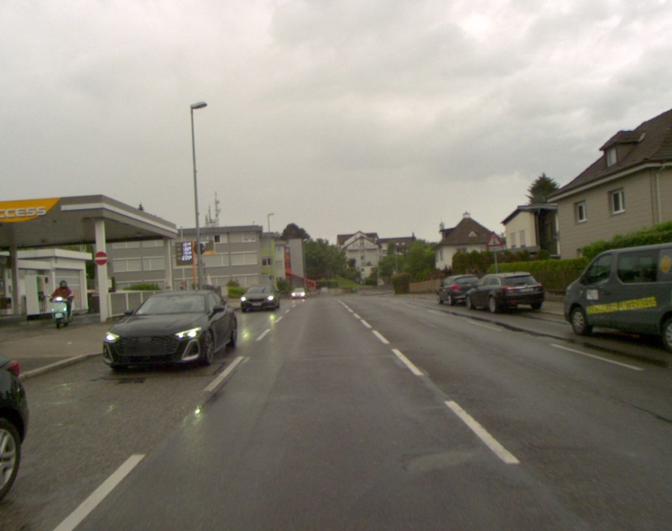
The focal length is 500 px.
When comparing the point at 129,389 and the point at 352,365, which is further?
the point at 352,365

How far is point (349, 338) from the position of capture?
13942 mm

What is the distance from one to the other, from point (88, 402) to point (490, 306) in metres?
15.8

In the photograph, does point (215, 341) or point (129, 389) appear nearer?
point (129, 389)

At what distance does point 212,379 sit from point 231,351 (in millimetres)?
3267

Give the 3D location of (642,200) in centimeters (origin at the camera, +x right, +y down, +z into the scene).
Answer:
(1502, -314, 2543)

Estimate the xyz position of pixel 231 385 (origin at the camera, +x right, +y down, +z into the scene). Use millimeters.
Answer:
(-1737, 1970, 8102)

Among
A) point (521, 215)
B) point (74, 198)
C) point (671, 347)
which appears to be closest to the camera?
point (671, 347)

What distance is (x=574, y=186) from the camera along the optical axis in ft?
105

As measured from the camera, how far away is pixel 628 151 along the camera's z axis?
28797 mm

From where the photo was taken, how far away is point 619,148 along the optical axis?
28882 mm

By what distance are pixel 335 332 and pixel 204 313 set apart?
5.55 metres

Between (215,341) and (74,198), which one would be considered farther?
(74,198)

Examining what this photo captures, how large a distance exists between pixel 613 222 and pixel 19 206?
29049 millimetres

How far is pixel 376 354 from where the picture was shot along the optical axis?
10797 mm

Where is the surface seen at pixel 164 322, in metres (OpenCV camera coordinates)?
(-3.27, 1.09, 9.35)

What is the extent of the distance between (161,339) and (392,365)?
166 inches

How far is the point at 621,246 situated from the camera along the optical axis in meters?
16.5

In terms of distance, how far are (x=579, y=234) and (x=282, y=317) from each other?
20117mm

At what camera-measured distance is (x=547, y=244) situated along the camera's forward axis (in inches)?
1864

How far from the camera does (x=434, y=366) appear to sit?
921 cm

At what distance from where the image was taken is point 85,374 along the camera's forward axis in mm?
9511

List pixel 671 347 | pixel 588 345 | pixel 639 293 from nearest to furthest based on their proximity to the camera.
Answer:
1. pixel 671 347
2. pixel 639 293
3. pixel 588 345
